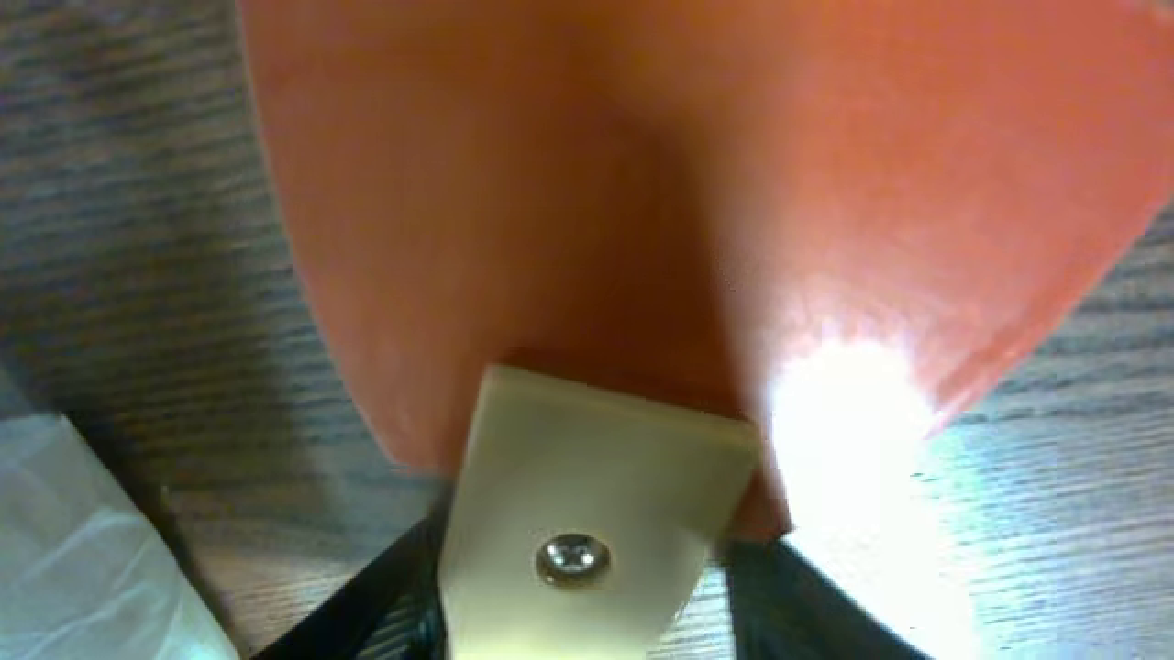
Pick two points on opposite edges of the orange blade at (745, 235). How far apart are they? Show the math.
True size ≈ 11.0 cm
Opposite edges: (290, 235), (1136, 235)
Size in the image = 1136 − 290 = 846 px
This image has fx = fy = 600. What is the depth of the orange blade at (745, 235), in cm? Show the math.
Distance from the camera = focal length × true size / size in the image = 600 × 11.0 / 846 = 7.8 cm
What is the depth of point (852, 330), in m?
0.081
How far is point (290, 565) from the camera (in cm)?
9.8
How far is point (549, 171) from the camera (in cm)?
7.3
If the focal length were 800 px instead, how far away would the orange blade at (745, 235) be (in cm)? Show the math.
Distance from the camera = focal length × true size / size in the image = 800 × 11.0 / 846 = 10.4 cm
